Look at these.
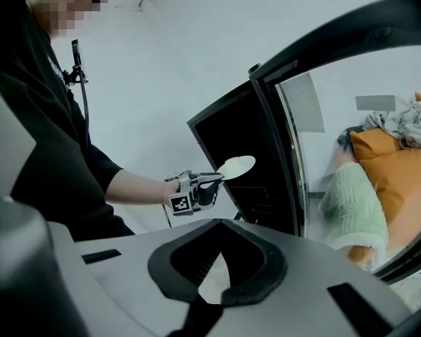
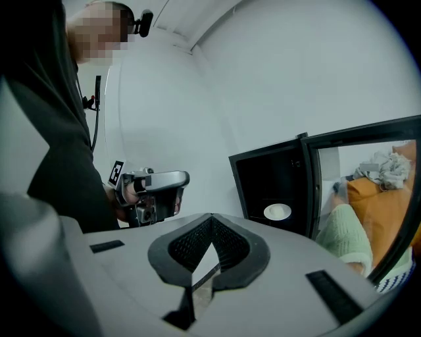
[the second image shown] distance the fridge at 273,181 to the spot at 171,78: 49.1 inches.
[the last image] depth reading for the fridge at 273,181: 24.2 inches.
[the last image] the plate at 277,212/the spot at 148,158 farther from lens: The spot at 148,158.
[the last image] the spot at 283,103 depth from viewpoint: 24.9 inches.
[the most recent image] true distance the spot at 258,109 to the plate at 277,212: 33.6 inches.
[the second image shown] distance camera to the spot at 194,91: 34.8 inches.
